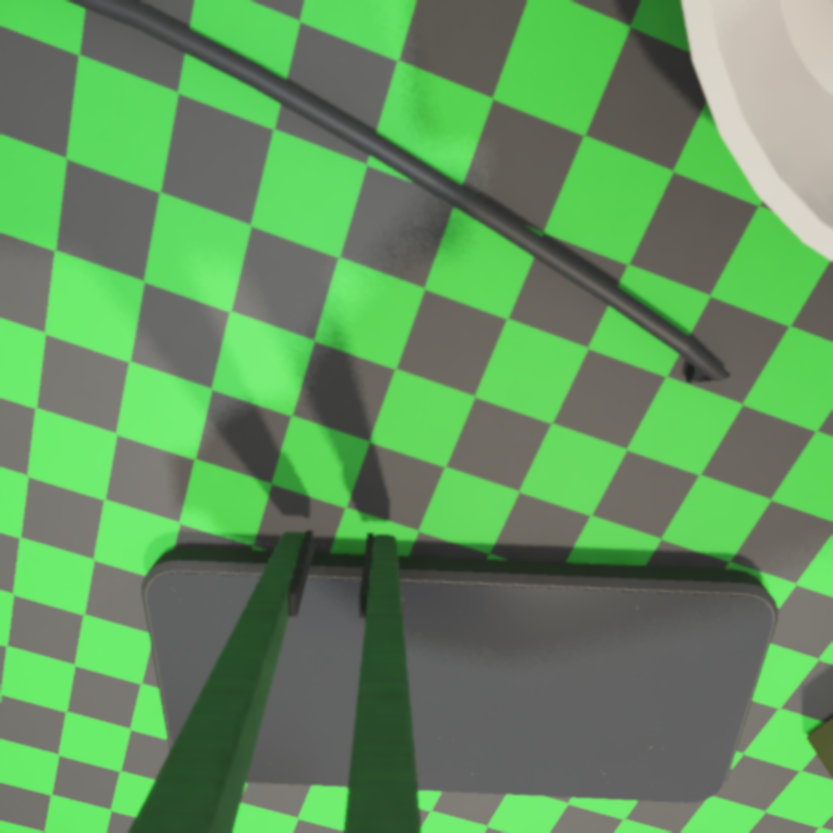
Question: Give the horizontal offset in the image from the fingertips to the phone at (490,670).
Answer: right 3 centimeters

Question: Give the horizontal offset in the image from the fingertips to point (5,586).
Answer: left 8 centimeters

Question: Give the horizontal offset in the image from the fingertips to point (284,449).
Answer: left 1 centimeter

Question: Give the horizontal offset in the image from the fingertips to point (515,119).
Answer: right 3 centimeters

